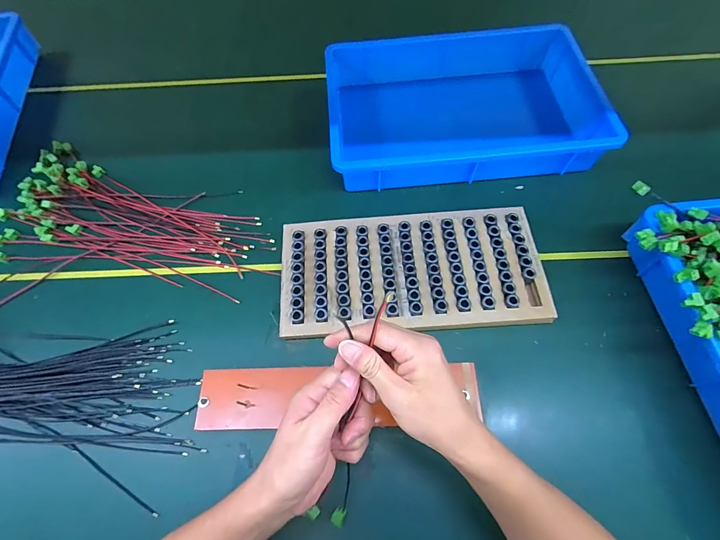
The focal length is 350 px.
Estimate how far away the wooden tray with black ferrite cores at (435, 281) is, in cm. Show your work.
Edges: (281, 281), (542, 263)
Real size ≈ 37.6 cm
Size in the image = √((542 - 281)² + (281 - 263)²) = 262 px
Distance from the camera = focal length × real size / size in the image = 350 × 37.6 / 262 = 50.2 cm
